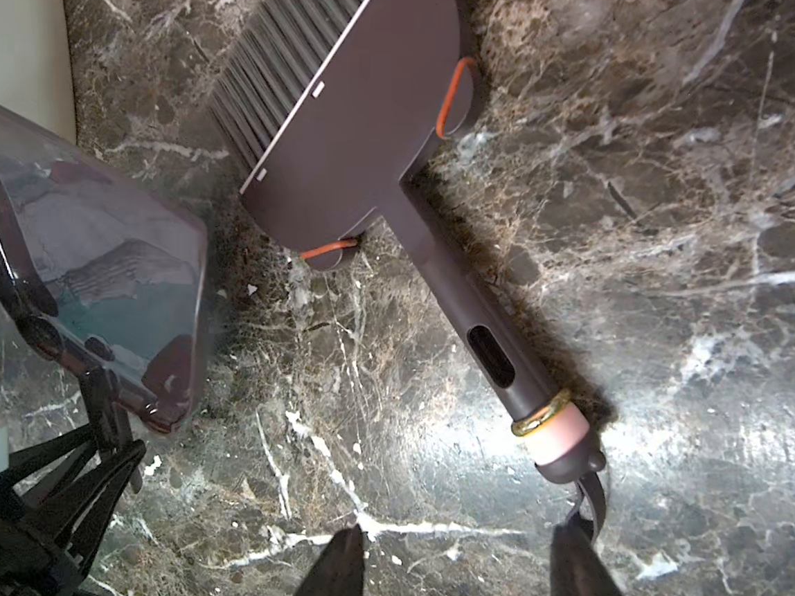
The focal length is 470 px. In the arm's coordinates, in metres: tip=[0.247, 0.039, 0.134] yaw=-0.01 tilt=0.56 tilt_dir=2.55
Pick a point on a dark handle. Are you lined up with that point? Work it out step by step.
Dark handle: at (515, 371)
Going straight down, the gripper lands at: (580, 367)
Error right in the picture: about -0.023 m
Error up in the picture: about 0.001 m
Picture right, in the arm's axes = (cos(yaw), sin(yaw)) = (cos(-0.01), sin(-0.01)) = (1.000, -0.010)
Picture up, in the arm's axes = (-sin(yaw), cos(yaw)) = (0.010, 1.000)
Move = error right * picture right + error up * picture up = -0.023 * (1.000, -0.010) + 0.001 * (0.010, 1.000) = (-0.023, 0.001) m
New position = tip + move = (0.247, 0.039) + (-0.023, 0.001) = (0.224, 0.040) m
Distance to move = sqrt((-0.023)^2 + 0.001^2) = 0.023 m
Lined up (within 0.02 m)? 0.023 >= 0.02, so no
